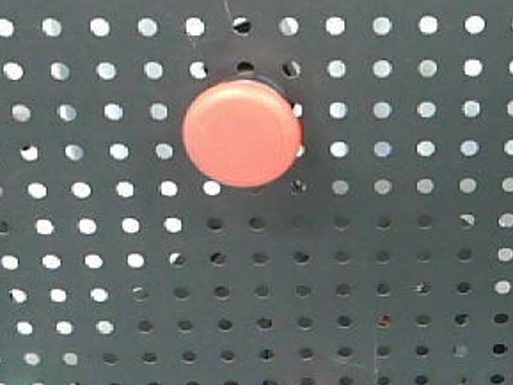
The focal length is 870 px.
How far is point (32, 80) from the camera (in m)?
0.30
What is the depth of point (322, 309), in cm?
34.8
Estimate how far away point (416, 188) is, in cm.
32.4
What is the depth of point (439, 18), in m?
0.29
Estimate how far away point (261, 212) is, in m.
0.33
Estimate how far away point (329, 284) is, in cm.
34.2
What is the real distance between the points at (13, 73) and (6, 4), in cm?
2.5
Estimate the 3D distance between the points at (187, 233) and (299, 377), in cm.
8.1
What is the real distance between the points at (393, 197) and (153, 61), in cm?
9.9
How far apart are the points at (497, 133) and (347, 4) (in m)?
0.07
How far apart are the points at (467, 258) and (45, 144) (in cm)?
16.2
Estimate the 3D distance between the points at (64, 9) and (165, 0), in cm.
3.4
